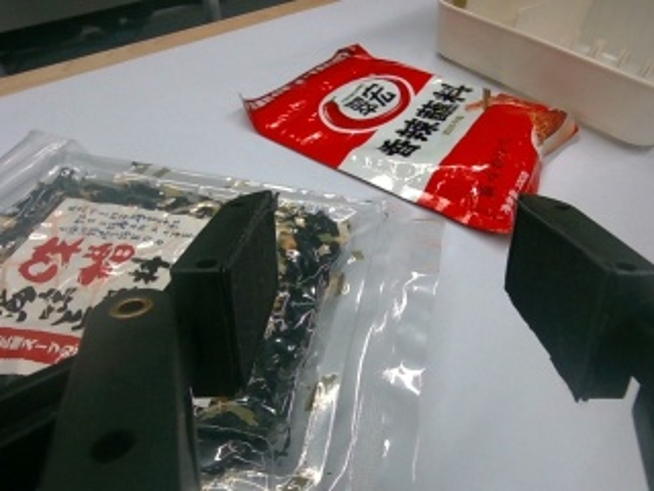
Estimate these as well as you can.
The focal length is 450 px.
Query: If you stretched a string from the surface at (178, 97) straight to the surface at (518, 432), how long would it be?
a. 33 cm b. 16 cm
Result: a
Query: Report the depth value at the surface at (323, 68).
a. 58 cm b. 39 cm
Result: b
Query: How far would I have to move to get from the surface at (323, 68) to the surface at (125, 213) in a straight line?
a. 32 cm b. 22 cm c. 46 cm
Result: b
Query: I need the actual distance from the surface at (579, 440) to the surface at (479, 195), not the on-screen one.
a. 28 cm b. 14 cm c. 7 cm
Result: b
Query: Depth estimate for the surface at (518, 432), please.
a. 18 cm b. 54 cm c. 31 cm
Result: a
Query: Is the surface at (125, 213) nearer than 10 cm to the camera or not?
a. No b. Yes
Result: a
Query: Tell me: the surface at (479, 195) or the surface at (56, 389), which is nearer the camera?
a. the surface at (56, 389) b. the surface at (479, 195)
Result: a
